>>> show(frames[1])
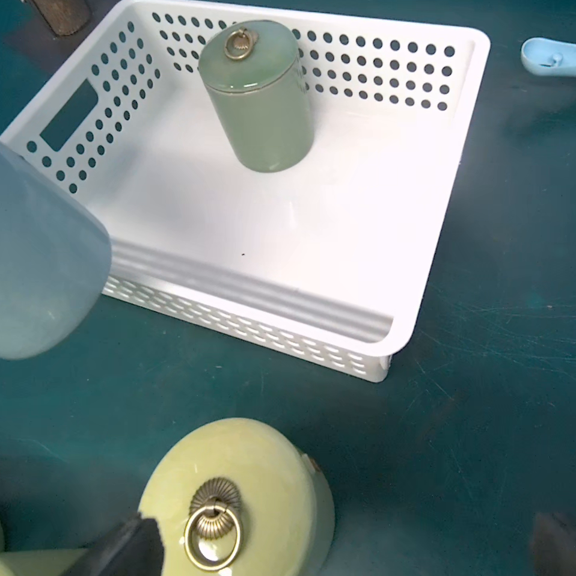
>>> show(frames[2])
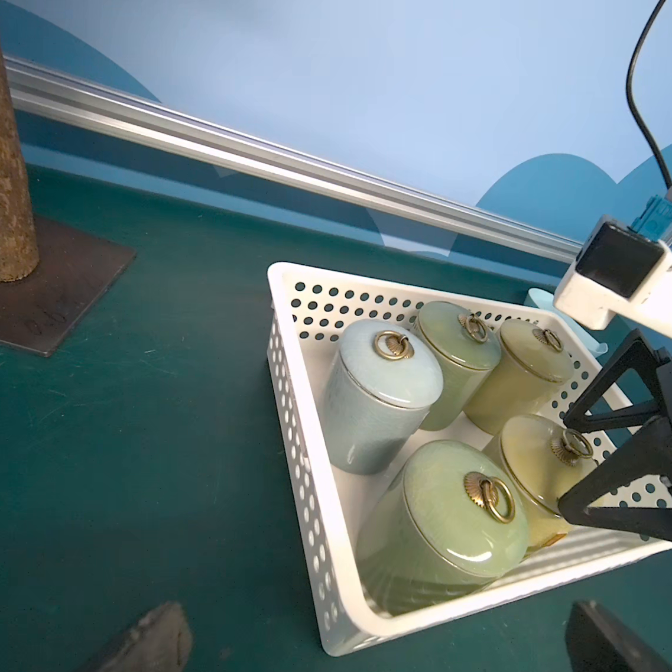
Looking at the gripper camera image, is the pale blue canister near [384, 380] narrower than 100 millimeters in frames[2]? yes
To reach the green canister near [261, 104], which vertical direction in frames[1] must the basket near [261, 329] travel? up
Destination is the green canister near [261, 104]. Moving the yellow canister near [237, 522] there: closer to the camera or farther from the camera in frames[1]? farther
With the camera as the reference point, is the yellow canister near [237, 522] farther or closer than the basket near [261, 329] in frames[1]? closer
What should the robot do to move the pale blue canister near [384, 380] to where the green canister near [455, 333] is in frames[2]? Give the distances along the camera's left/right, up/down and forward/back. right 56 millimeters, up 34 millimeters and forward 62 millimeters
